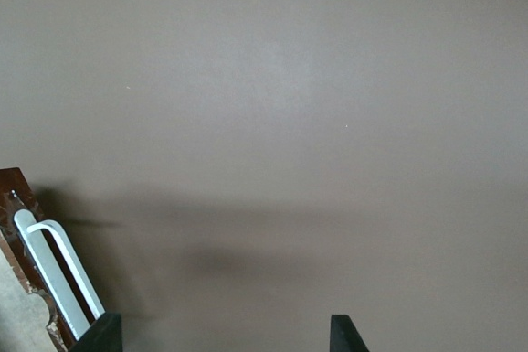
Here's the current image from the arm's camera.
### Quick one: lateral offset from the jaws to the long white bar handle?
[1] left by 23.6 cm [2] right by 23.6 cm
1

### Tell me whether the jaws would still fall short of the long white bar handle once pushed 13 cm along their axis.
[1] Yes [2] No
1

